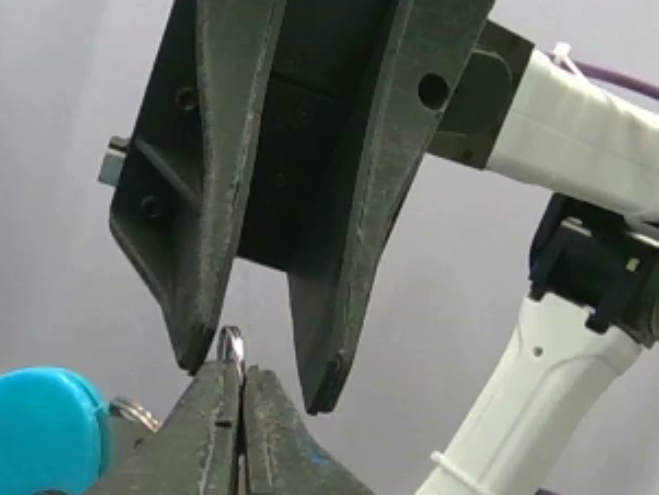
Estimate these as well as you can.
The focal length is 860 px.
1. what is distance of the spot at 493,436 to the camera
20.9 inches.
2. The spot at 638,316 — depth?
20.2 inches.
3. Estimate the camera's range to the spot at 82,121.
32.2 inches.
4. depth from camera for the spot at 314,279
7.9 inches.
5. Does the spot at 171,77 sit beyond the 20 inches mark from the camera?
No.
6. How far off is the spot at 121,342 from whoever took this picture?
33.0 inches.
